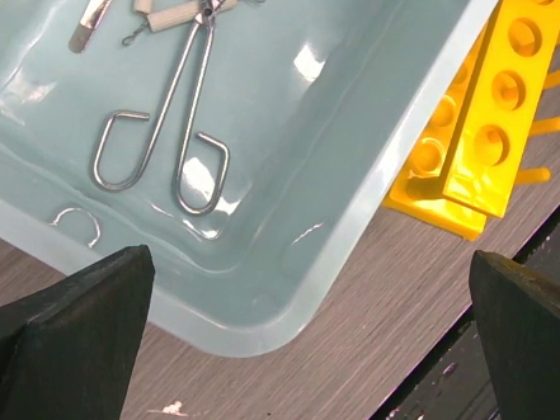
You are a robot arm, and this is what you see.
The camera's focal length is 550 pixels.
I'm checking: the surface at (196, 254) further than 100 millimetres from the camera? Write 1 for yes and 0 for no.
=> 1
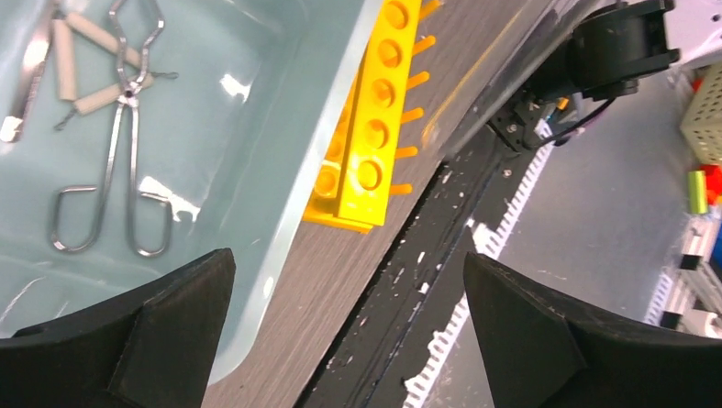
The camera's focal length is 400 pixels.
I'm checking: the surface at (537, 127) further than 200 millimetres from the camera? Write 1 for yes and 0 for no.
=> 1
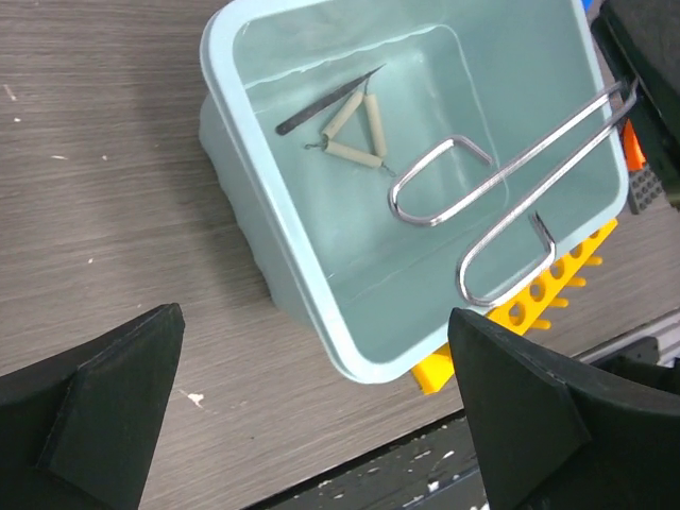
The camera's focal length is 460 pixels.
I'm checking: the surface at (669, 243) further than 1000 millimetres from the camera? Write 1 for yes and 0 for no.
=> 0
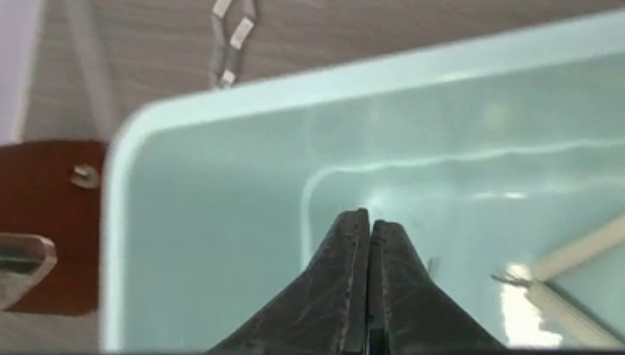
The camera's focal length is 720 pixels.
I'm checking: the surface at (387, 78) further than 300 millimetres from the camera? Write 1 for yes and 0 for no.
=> 0
